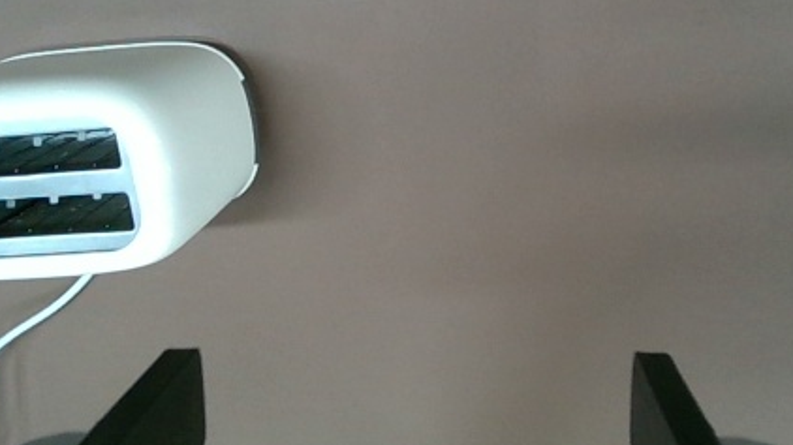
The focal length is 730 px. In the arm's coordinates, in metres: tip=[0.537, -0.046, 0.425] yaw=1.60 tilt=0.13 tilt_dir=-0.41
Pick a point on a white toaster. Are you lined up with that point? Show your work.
White toaster: pixel (62, 156)
Going straight down, the gripper lands at: (479, 88)
Gap right in the image ≈ -0.282 m
Gap up in the image ≈ -0.025 m
Image right, in the arm's axes = (cos(yaw), sin(yaw)) = (cos(1.60), sin(1.60)) = (-0.029, 1.000)
Image up, in the arm's axes = (-sin(yaw), cos(yaw)) = (-1.000, -0.029)
Move = gap right × image right + gap up × image up = -0.282 × (-0.029, 1.000) + (-0.025) × (-1.000, -0.029) = (0.033, -0.281) m
New position = tip + move = (0.537, -0.046) + (0.033, -0.281) = (0.570, -0.327) m
Distance to move = √(0.033² + (-0.281)²) = 0.283 m
Lined up (within 0.02 m)? 0.283 ≥ 0.02, so no
